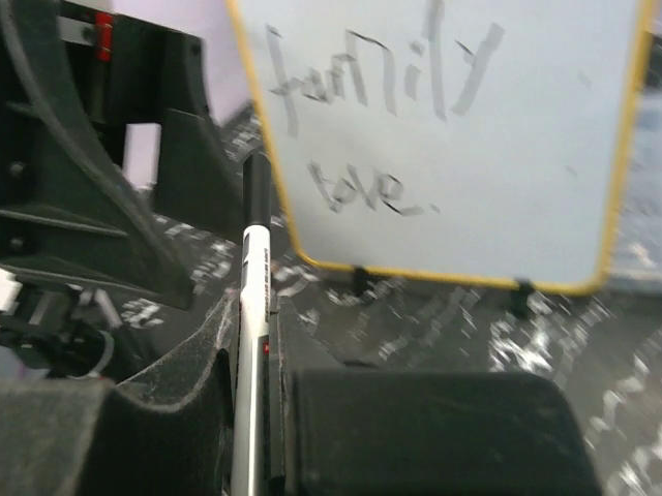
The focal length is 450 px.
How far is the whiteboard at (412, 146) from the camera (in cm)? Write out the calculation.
Actual size ≈ 27.7 cm
Edge pixels: (266, 146), (627, 146)
Size in the image = 627 − 266 = 361 px
Distance = focal length × actual size / size in the image = 450 × 27.7 / 361 = 34.5 cm
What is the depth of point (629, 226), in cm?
36.7
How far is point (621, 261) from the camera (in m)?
0.354
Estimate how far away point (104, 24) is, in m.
0.192
